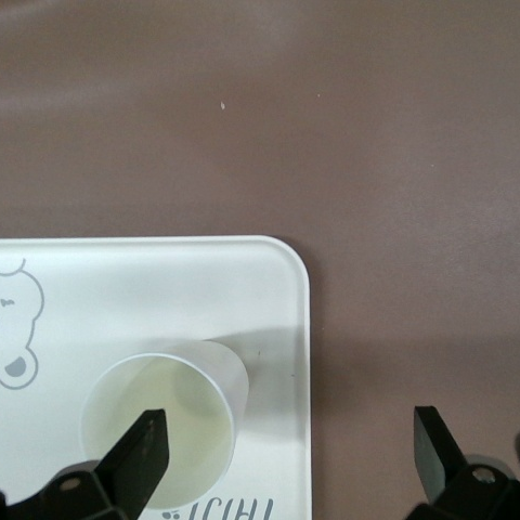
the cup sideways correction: 65 millimetres left
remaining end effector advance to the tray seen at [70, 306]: 126 millimetres
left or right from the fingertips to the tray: left
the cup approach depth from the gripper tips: 109 millimetres
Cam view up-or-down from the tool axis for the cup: down
